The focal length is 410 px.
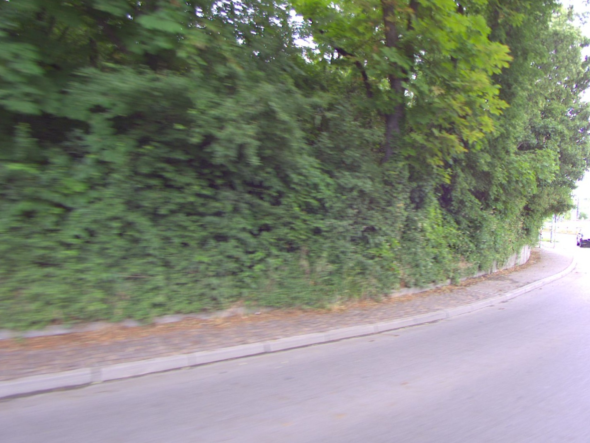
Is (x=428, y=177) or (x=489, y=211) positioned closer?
(x=428, y=177)

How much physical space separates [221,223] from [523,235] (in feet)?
51.3

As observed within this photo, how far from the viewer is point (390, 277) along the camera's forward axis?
8386 millimetres

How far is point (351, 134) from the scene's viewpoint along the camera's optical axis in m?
7.81

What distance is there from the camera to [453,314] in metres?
7.58

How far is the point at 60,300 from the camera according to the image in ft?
16.5

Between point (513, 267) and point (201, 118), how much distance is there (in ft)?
44.3

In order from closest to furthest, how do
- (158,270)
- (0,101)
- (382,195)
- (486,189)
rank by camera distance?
(0,101) → (158,270) → (382,195) → (486,189)

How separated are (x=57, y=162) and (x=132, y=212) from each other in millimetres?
1068

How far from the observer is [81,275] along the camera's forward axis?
5.03m

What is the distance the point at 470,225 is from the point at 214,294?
366 inches

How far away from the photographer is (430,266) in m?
9.44

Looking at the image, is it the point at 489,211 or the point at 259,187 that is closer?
the point at 259,187

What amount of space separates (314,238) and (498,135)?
7239mm

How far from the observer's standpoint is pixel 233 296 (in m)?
6.30

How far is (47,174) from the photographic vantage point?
17.0 ft

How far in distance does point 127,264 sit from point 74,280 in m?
0.67

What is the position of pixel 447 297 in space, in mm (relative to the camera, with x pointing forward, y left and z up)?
(8515, -3205, -1540)

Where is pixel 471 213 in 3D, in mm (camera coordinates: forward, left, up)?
(12212, -5259, 217)

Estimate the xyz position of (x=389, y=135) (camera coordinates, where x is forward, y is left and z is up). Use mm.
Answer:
(8666, -1999, 1732)

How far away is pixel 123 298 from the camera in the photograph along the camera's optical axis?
5.45 meters

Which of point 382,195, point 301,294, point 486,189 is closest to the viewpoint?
point 301,294

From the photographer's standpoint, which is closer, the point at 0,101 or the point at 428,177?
the point at 0,101
